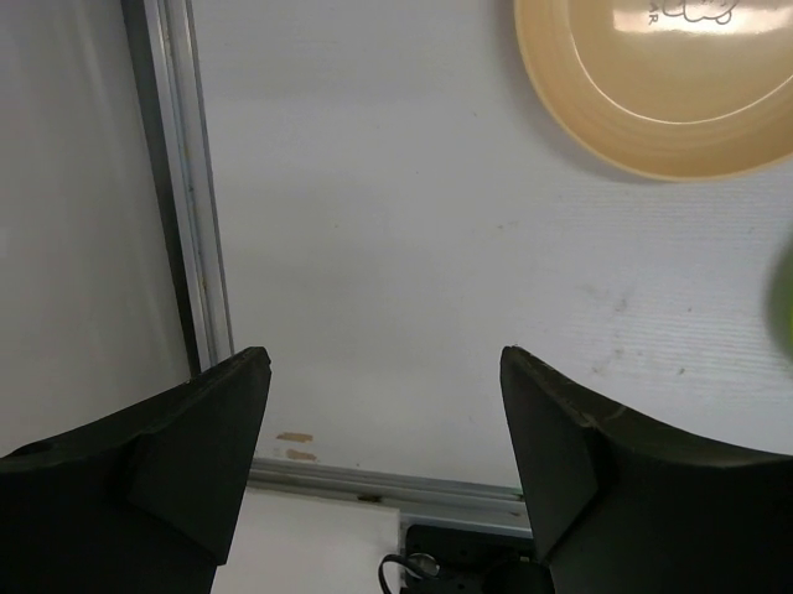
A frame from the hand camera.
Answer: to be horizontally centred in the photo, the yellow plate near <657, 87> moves left.
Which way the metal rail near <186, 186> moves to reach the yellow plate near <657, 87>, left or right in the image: right.
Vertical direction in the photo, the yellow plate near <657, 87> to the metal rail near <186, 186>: down.
